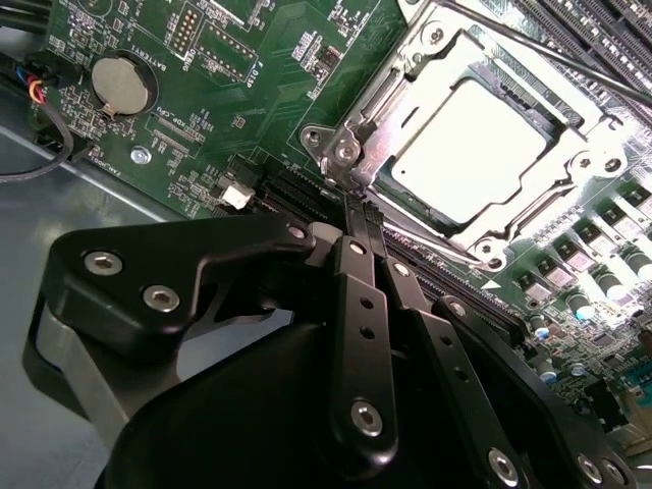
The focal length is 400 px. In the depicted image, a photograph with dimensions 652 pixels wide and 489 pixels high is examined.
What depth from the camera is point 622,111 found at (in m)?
0.14

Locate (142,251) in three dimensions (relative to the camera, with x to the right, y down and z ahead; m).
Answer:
(-0.036, 0.002, 0.080)

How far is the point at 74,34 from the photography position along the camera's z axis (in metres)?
0.14

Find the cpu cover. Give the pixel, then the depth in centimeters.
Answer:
(408, 76), 13.0 centimeters

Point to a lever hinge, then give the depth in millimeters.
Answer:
(347, 153), 147 millimeters

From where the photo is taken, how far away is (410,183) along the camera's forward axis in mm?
148

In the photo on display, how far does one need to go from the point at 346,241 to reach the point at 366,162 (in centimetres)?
3.9

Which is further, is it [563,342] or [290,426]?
[563,342]

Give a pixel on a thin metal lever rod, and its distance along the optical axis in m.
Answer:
(571, 62), 0.126 m

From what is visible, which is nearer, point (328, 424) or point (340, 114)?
point (328, 424)

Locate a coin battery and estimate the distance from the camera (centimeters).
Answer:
(120, 84), 14.0 centimeters

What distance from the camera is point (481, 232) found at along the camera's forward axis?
15.9cm

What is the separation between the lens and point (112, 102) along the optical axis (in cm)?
14.4

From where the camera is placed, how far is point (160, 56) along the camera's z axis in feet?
0.46

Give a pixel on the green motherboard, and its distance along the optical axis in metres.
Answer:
(255, 60), 0.137 metres

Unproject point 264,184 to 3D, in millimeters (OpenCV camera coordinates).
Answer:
(-22, -21, 147)

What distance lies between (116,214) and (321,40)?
0.11 m

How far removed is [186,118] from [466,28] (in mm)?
101

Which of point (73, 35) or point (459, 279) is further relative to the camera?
point (459, 279)

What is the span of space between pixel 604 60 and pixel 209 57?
128 millimetres

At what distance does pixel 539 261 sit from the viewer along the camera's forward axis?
0.17 m

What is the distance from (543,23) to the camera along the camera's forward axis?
0.12m
